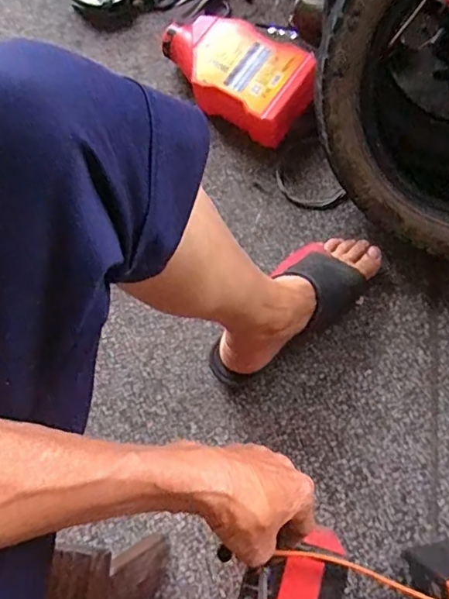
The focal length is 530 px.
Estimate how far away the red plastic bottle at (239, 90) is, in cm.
70.8
